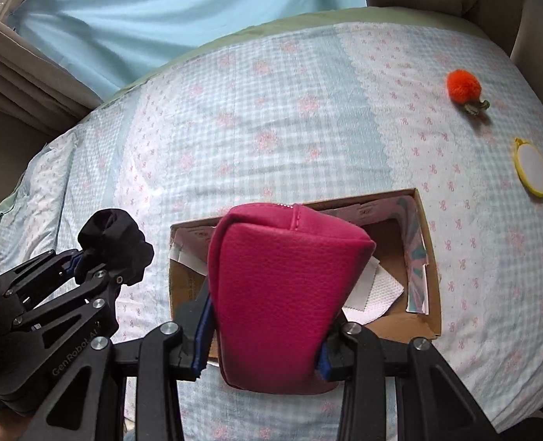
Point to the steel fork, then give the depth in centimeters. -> I can't answer that: there isn't a steel fork in the photo.
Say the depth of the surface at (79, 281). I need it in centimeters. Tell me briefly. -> The surface at (79, 281) lies at roughly 12.2 centimeters from the camera.
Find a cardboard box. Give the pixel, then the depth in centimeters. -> (430, 268), 20.6 centimeters
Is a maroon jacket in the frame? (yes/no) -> no
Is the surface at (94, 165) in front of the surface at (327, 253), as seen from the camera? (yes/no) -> no
